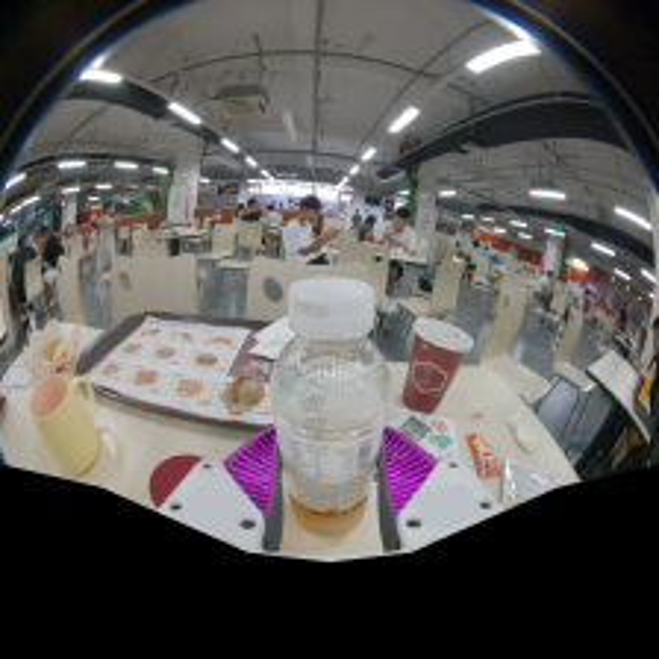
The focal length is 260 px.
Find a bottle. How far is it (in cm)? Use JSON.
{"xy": [330, 386], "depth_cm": 9.3}
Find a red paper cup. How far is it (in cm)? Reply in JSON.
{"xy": [439, 348], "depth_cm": 31.1}
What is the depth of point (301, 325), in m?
0.091
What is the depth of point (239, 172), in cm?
652.7
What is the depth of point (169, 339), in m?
0.433
